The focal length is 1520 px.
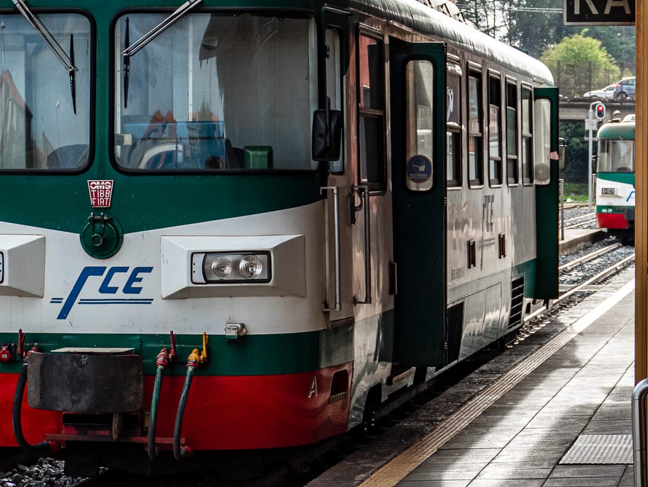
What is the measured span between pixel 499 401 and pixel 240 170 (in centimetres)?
419

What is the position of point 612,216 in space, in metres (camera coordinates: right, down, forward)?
(7.79, -0.72, 40.74)

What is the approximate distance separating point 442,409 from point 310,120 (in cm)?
374

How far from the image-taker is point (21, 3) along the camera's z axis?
27.8 ft

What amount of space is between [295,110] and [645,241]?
2.36 metres

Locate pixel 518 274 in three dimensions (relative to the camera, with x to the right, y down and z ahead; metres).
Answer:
(1.87, 0.29, 14.57)

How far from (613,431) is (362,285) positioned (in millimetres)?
2182

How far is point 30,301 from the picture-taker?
27.5ft

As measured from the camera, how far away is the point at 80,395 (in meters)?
8.08

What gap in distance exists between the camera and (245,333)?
8072mm

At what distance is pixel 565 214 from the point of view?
59.9 meters

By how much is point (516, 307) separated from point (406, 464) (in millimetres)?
5875

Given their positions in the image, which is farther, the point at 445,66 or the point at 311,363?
the point at 445,66

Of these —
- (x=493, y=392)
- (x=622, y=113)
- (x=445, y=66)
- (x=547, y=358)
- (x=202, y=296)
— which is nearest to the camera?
(x=202, y=296)

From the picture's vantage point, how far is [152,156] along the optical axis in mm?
8323

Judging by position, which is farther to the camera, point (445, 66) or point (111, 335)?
point (445, 66)

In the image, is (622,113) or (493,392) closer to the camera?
(493,392)

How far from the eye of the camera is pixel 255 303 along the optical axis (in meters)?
8.07

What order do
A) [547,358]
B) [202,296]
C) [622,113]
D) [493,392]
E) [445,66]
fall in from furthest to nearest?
[622,113]
[547,358]
[493,392]
[445,66]
[202,296]

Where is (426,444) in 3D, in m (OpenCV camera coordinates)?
(0.65, 1.28, 9.67)

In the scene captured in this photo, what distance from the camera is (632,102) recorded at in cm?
5691

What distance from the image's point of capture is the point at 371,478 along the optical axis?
28.0 ft

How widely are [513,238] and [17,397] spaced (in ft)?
22.5
